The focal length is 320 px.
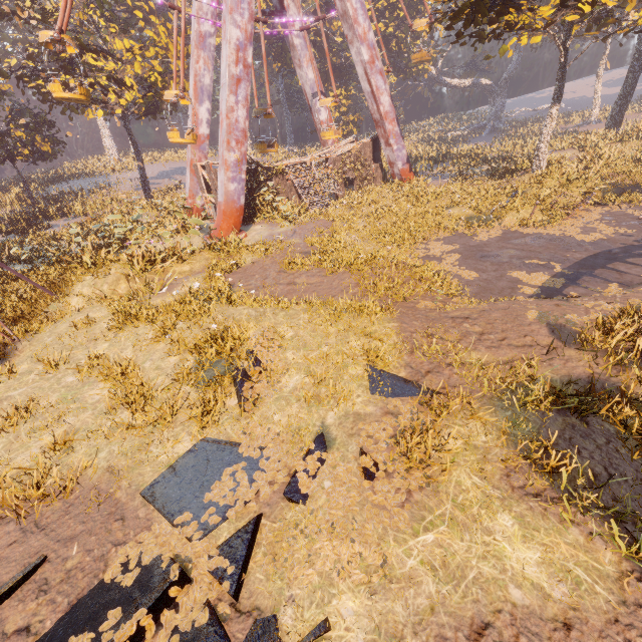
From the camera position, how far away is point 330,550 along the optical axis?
13.7 ft

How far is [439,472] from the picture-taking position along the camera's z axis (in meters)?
4.95

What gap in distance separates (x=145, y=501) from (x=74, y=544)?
41.0 inches

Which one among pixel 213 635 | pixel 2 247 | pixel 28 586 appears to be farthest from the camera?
pixel 2 247

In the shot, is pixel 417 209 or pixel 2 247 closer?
pixel 417 209

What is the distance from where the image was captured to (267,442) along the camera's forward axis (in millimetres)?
6109

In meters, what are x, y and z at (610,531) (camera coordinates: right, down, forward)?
(3.53, 2.56, 3.91)

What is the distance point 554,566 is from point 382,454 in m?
2.40

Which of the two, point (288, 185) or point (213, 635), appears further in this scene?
point (288, 185)

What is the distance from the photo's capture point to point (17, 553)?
4.93 metres

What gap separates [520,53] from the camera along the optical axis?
172ft

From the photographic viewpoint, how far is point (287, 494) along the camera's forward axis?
16.1 ft

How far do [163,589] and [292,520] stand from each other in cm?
179

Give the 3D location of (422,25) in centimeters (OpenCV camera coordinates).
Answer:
(813, -2360, 2564)

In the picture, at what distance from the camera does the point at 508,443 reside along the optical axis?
518 centimetres

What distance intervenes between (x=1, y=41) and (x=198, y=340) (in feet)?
224

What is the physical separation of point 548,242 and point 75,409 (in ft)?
57.9

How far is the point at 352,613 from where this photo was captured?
12.3 ft

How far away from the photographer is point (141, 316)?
10.5 metres

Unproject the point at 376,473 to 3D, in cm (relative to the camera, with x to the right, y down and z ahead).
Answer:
(87, 239, 501)

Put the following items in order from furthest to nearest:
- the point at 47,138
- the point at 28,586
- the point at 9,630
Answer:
the point at 47,138, the point at 28,586, the point at 9,630

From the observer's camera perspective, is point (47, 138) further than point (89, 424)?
Yes

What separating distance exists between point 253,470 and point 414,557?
2881mm
